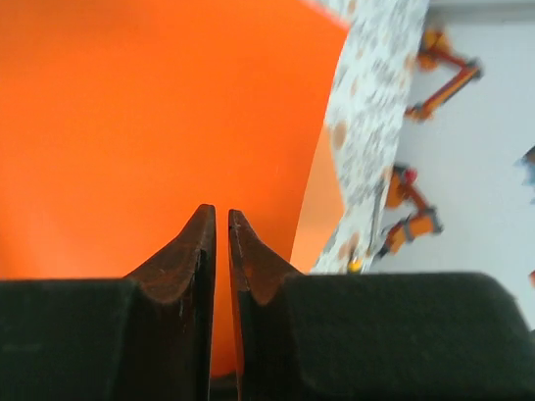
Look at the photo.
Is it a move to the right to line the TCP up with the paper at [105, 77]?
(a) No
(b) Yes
a
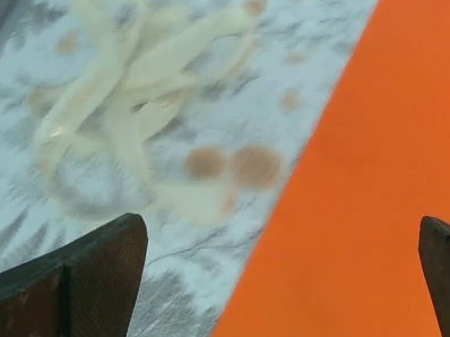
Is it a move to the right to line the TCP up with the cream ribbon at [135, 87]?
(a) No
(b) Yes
a
